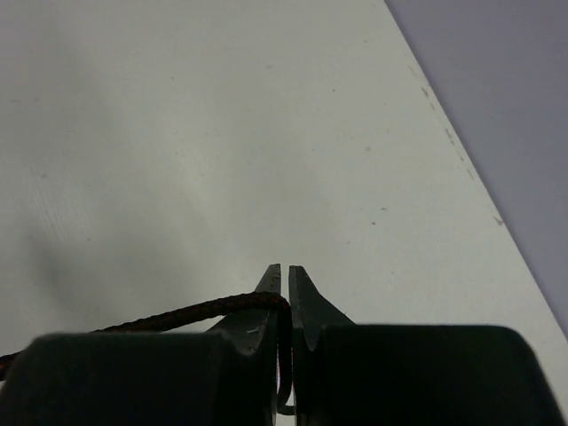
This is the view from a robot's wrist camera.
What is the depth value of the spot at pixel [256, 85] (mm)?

Approx. 470 millimetres.

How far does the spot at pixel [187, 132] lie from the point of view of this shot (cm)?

Approx. 43.2 centimetres.

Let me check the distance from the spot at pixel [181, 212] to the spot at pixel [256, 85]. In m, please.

Approx. 0.199 metres.

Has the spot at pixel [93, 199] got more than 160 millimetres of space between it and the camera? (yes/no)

Yes.

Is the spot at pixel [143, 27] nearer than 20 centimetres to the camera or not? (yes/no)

No.

